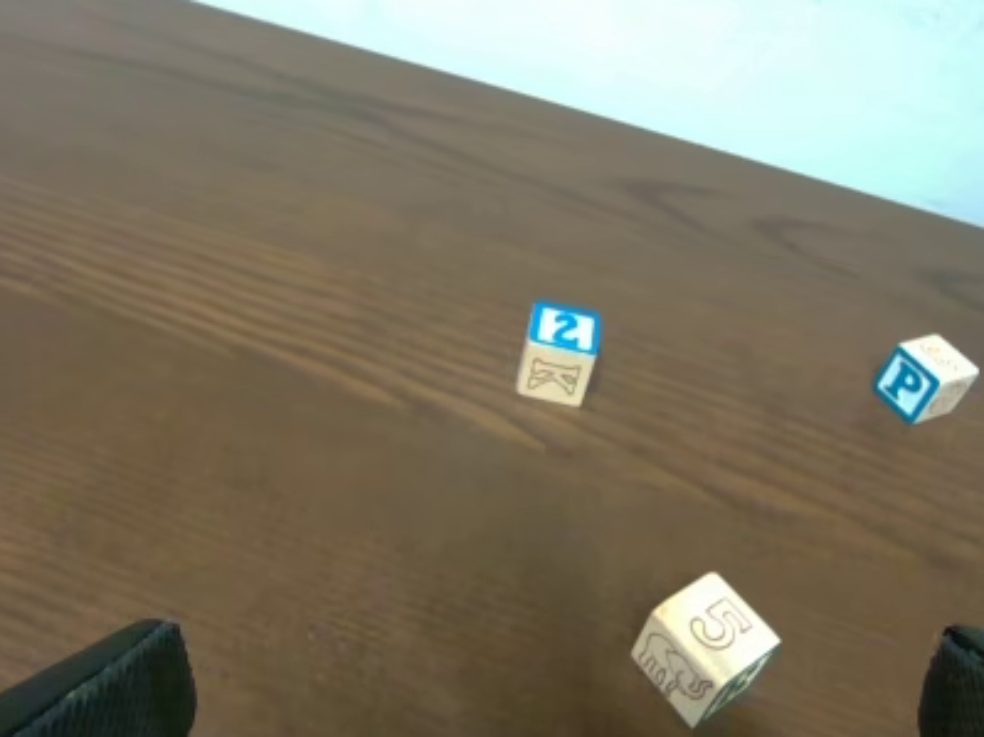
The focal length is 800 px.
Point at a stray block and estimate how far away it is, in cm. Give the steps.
Location: (563, 329)
Opposite edges: (548, 401), (570, 310)
Apparent span = √((570 - 548)² + (401 - 310)²) = 94 px
Real span ≈ 4.0 cm
Depth = focal length · real span / apparent span = 800 · 4.0 / 94 = 34.0 cm
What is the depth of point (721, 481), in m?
0.33
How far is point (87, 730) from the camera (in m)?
0.07
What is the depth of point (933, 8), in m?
0.53
